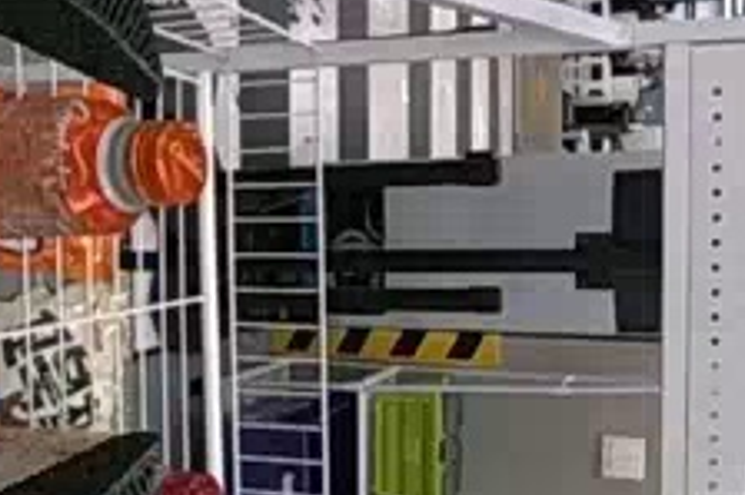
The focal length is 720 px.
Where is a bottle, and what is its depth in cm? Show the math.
Position in the image: (34, 167)
Edge pixels: (59, 98), (59, 234)
Size in the image = 234 - 98 = 136 px
Actual size: about 5.8 cm
Distance from the camera = focal length * actual size / size in the image = 720 * 5.8 / 136 = 30.7 cm
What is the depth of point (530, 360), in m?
2.222
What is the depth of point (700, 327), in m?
0.464
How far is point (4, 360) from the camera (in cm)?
52.3
